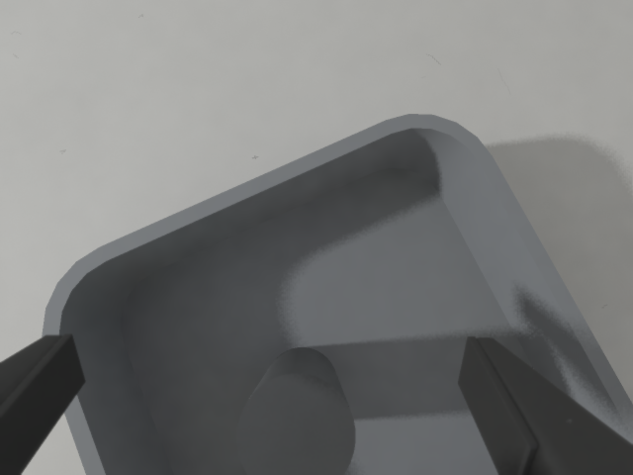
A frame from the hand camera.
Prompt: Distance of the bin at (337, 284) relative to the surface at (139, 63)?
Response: 16.6 cm

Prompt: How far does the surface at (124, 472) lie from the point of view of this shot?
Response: 15.5 cm

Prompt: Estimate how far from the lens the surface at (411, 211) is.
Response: 21.4 cm

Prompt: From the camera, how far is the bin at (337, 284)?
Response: 20.7 cm

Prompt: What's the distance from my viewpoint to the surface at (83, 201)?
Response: 21.5 cm

